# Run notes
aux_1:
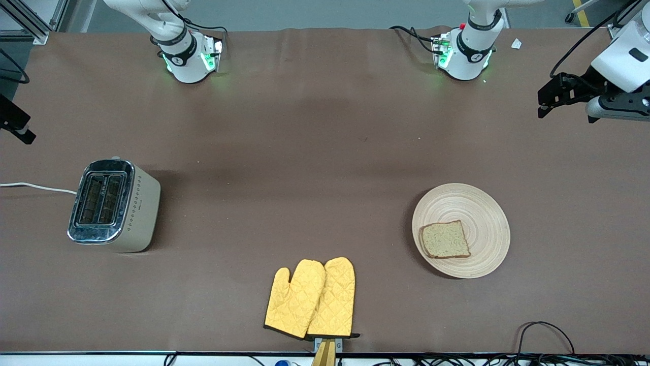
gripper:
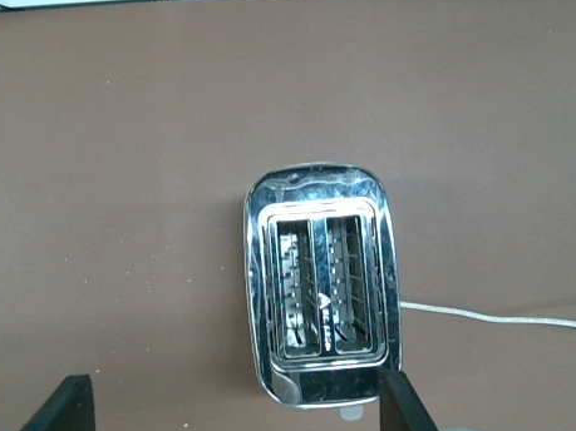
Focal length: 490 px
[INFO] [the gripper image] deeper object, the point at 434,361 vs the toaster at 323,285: the point at 434,361
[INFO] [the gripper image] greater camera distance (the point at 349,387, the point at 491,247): the point at 491,247
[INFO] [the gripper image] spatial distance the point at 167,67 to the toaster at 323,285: 398 mm
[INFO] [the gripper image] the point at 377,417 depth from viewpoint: 671 mm
